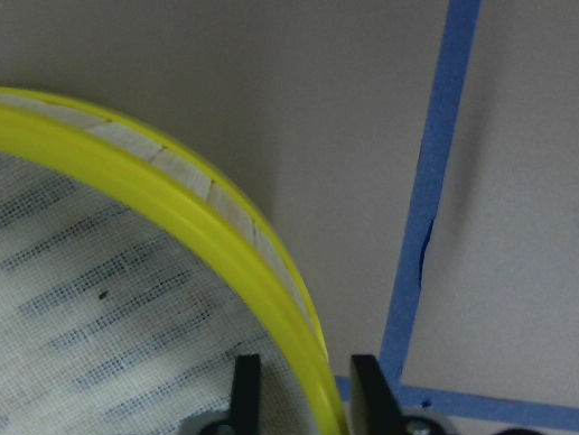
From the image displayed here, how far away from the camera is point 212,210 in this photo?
116 millimetres

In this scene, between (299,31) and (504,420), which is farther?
(504,420)

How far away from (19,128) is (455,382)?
0.177 meters

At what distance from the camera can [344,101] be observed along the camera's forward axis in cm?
17.3

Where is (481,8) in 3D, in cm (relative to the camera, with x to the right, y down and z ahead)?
(6.3, -6.9, 16.9)

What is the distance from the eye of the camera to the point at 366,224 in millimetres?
185

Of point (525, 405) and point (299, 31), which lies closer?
point (299, 31)

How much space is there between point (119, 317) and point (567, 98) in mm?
166

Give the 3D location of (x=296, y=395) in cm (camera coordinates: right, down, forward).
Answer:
(0.2, 5.1, 15.1)

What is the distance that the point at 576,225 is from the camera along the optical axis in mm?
192

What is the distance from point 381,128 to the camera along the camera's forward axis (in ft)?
0.579

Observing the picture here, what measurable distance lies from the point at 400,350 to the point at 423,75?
0.101m

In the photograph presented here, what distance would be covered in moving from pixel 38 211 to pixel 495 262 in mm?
156

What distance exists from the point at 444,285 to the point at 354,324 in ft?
0.118

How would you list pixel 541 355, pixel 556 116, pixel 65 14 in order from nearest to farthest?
pixel 65 14 < pixel 556 116 < pixel 541 355

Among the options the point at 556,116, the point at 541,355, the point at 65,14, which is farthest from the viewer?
the point at 541,355

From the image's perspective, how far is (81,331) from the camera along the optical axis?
162 millimetres

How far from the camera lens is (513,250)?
19.3cm

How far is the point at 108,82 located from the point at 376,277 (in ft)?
0.376

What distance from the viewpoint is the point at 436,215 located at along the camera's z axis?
187mm

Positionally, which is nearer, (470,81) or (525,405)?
(470,81)

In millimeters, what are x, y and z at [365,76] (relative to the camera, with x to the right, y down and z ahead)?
(25, -47, 172)

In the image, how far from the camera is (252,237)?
13.7 centimetres
